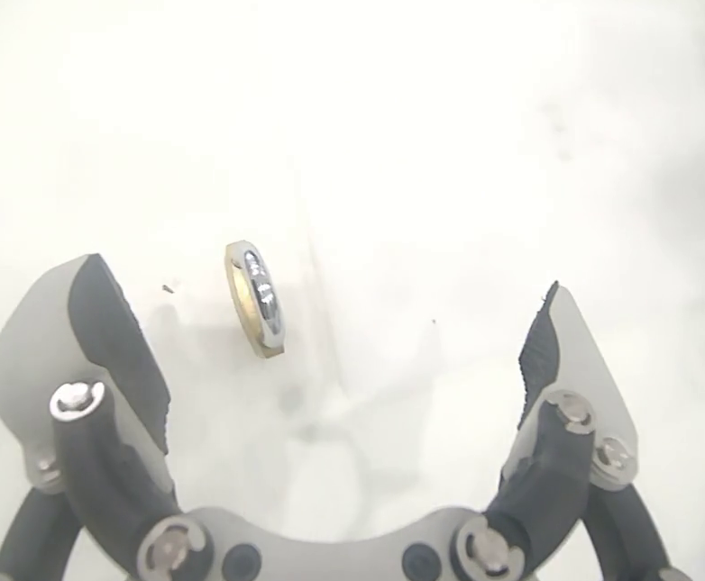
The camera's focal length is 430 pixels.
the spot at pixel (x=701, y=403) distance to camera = 255 millimeters.
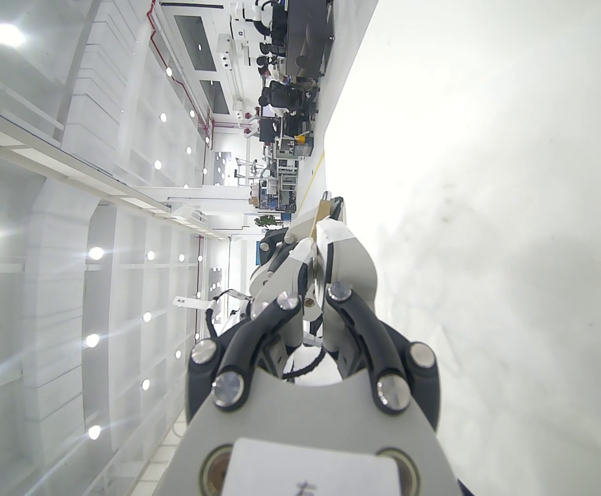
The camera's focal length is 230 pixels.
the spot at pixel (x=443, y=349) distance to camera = 207 millimeters.
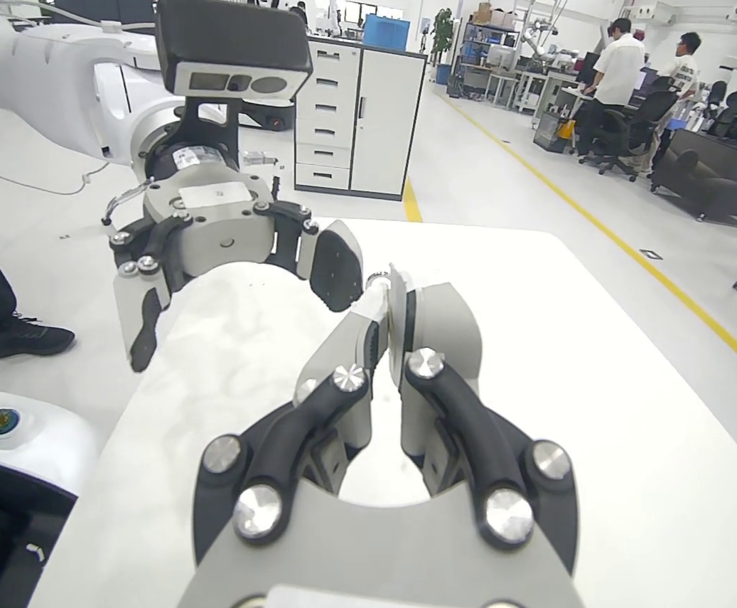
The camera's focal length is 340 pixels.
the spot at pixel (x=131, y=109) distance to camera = 239 millimeters.
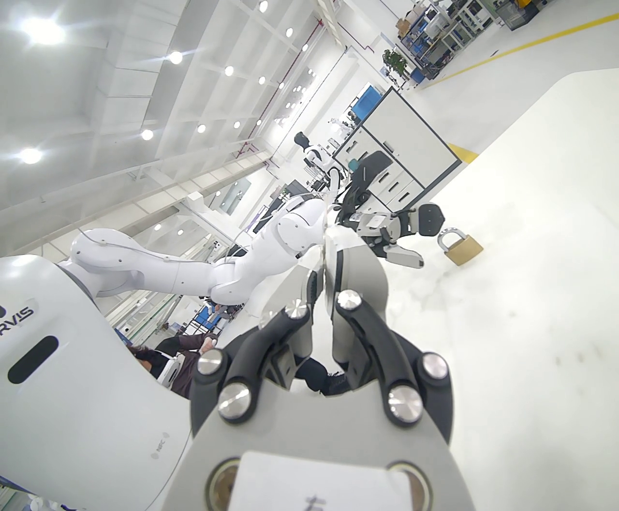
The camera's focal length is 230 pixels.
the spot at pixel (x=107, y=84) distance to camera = 2369 millimeters.
